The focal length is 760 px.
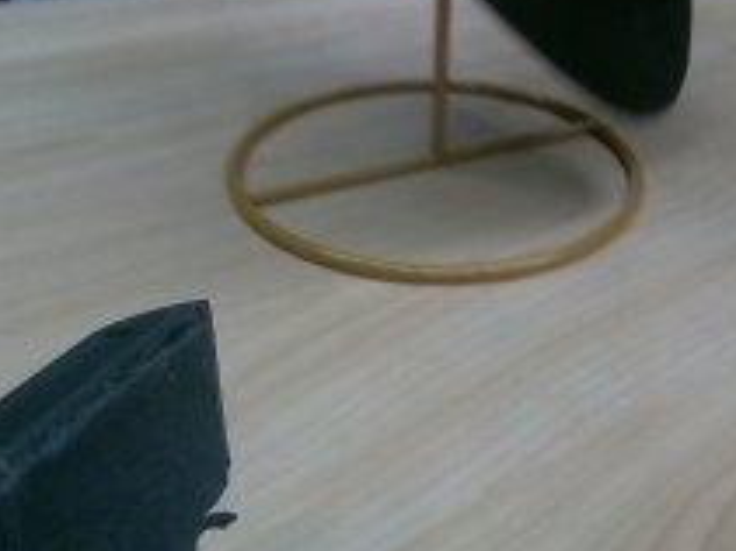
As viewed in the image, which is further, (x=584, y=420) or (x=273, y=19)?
(x=273, y=19)

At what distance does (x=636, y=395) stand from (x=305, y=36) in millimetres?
306

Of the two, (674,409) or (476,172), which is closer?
(674,409)

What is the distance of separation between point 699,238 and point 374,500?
0.156m

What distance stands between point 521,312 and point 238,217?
4.26 inches

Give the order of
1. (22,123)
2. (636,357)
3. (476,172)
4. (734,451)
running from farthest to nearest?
(22,123)
(476,172)
(636,357)
(734,451)

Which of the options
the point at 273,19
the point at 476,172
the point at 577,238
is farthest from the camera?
the point at 273,19

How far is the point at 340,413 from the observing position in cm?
19.7

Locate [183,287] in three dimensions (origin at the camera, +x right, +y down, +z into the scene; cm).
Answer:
(-5.5, 0.4, 24.6)

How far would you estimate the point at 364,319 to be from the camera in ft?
0.747

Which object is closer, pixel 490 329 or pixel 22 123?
pixel 490 329

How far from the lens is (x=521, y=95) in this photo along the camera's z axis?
35.2cm

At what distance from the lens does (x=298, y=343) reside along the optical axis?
0.220 m

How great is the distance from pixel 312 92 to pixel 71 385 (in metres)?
0.308

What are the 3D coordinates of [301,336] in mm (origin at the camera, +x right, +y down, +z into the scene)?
(-18, 18, 223)

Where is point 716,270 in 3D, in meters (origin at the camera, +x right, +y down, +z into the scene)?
(0.117, -0.002, 0.239)

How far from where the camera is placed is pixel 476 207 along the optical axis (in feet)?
0.909

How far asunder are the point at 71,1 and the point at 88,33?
61mm

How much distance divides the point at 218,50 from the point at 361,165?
0.492ft

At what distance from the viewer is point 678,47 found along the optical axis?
242 mm

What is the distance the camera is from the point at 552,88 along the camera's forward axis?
368 mm

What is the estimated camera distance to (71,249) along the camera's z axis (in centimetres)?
26.5

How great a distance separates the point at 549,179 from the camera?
0.292 m
